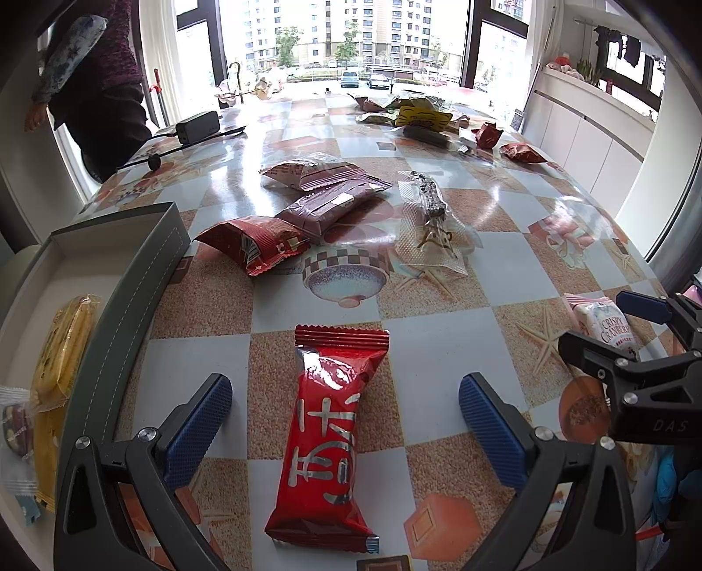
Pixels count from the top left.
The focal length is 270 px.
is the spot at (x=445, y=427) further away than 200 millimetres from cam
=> No
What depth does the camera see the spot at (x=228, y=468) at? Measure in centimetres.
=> 8.9 centimetres
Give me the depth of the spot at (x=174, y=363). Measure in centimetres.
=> 11.7 centimetres
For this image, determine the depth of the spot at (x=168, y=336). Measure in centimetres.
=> 12.6 centimetres
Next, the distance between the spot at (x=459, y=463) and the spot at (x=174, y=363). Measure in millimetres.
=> 143 millimetres
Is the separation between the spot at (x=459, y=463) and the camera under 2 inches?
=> No
